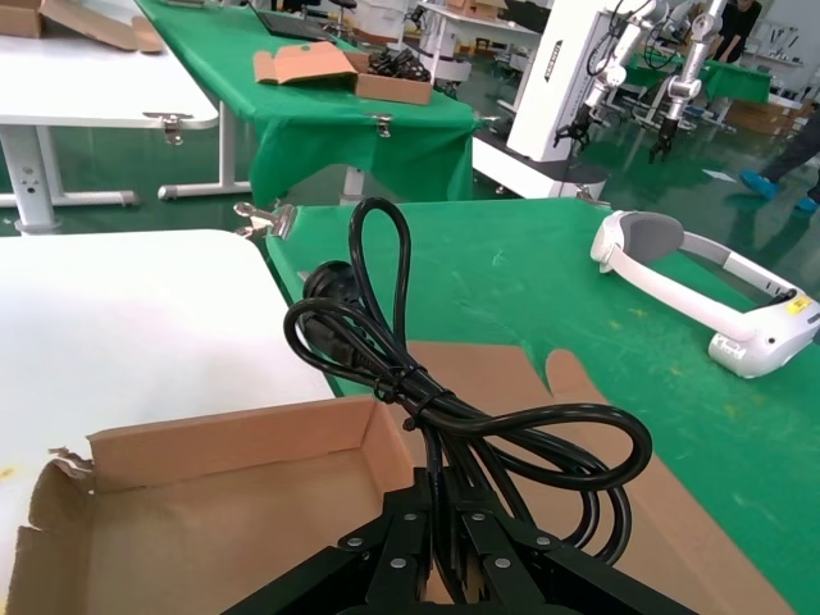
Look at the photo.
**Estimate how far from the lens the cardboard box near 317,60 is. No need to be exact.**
1154 mm

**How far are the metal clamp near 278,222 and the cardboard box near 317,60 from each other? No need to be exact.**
761 mm

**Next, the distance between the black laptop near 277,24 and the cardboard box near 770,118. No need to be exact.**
5266 mm

